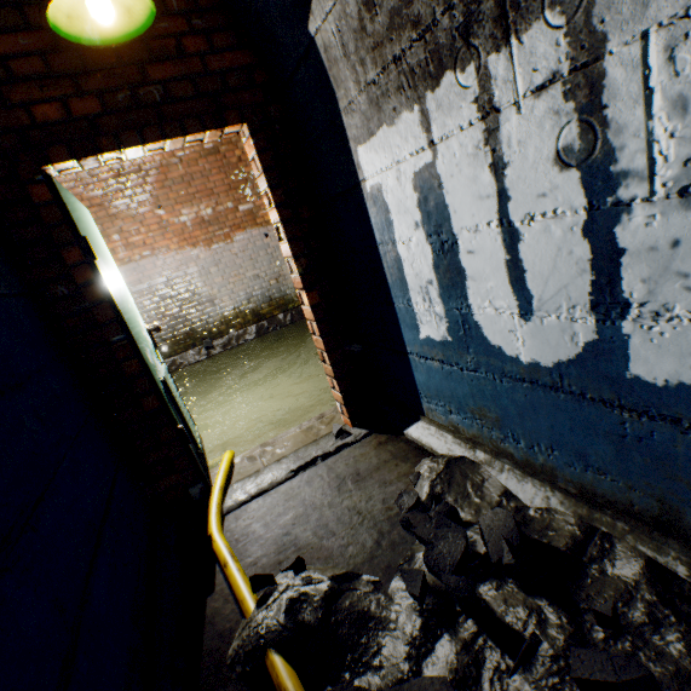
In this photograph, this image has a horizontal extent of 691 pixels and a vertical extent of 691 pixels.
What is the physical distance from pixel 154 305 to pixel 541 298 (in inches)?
258

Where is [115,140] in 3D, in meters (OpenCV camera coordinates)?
(-1.19, -1.06, 2.04)

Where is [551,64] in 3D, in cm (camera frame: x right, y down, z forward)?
(54, -73, 104)

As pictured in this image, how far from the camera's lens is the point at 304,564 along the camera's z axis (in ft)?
5.54

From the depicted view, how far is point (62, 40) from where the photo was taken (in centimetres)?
177

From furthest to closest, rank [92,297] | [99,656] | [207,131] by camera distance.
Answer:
[207,131]
[92,297]
[99,656]

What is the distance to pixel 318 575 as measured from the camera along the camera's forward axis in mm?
1658

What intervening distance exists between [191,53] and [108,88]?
0.49 m

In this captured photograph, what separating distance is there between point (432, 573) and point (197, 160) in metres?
6.79

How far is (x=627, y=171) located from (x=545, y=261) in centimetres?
34

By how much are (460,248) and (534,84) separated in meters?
0.60

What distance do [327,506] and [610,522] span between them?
1.35 metres

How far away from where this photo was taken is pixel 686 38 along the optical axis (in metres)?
0.80

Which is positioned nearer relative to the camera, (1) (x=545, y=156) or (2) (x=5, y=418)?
(1) (x=545, y=156)

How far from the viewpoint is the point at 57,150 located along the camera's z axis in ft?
6.39

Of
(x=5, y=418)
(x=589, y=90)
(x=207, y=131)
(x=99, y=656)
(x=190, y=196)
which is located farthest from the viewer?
(x=190, y=196)

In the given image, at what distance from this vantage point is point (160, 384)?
246cm

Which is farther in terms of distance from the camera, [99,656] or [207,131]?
[207,131]

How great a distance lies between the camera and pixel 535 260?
1.31 meters

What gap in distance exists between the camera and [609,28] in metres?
0.91

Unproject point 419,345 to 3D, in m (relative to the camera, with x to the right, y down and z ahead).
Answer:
(0.41, 0.00, 2.17)

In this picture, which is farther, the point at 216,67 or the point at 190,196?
the point at 190,196

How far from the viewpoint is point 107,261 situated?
2.64 meters
